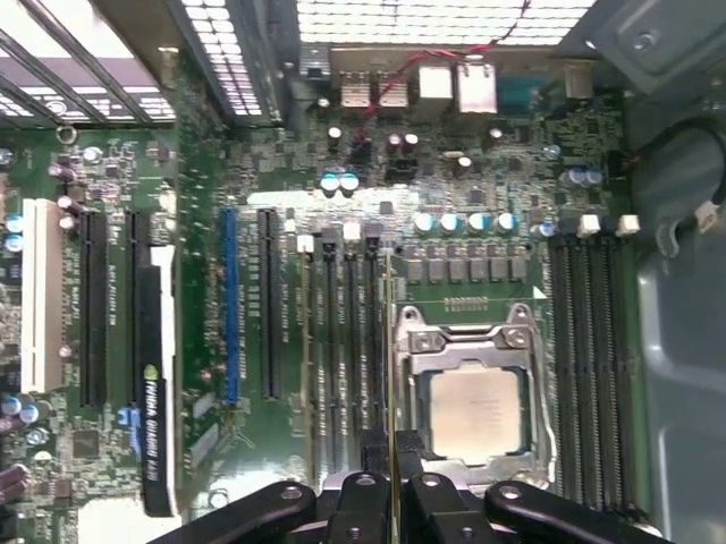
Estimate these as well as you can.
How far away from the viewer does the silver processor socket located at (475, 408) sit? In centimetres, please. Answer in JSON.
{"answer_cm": 21.3}
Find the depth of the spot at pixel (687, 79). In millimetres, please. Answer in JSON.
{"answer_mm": 174}
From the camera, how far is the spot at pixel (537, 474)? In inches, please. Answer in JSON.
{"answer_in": 8.5}
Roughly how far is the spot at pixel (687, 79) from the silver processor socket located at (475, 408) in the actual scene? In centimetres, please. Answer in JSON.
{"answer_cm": 16.3}
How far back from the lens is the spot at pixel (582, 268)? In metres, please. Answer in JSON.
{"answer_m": 0.225}
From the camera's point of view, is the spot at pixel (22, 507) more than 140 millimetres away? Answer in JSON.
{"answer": true}
